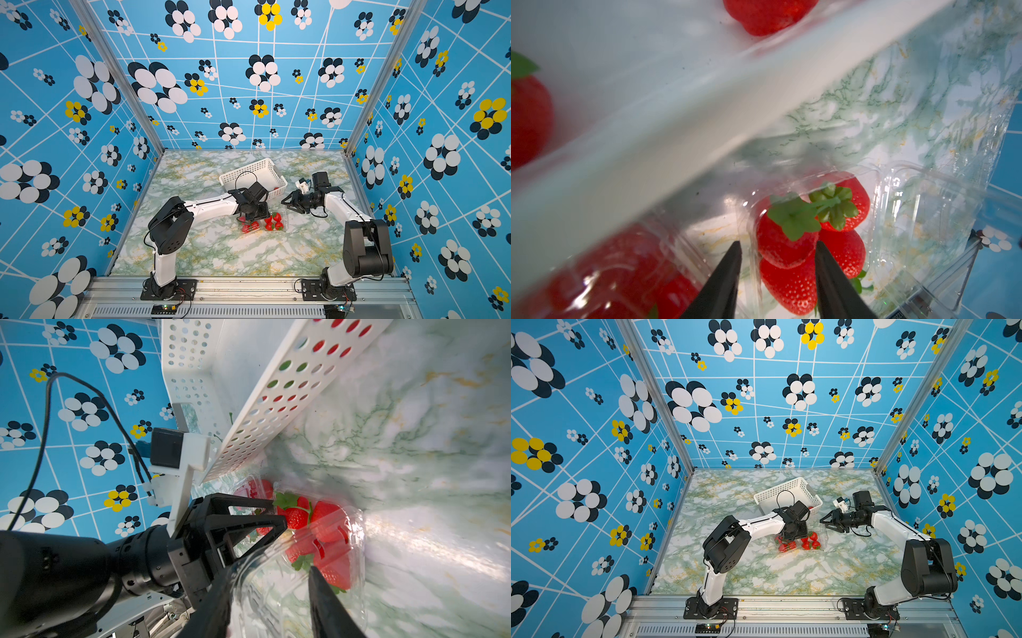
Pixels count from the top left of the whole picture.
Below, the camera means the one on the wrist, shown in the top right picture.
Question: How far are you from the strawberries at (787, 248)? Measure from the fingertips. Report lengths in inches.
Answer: 0.4in

